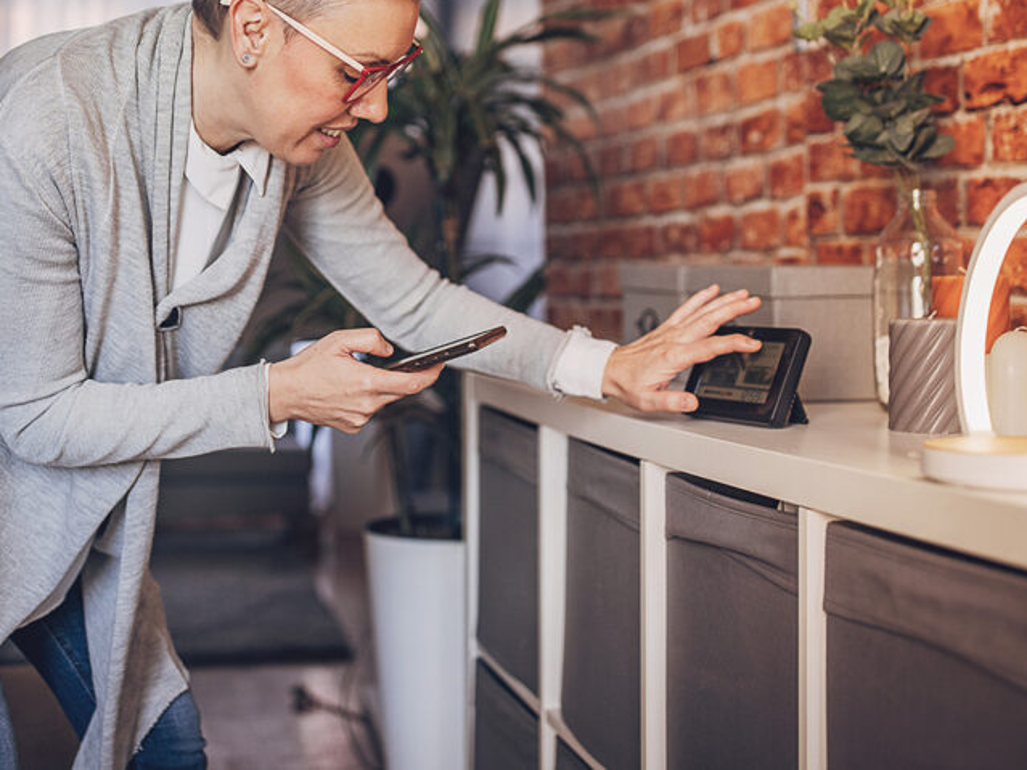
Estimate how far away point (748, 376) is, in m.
1.526
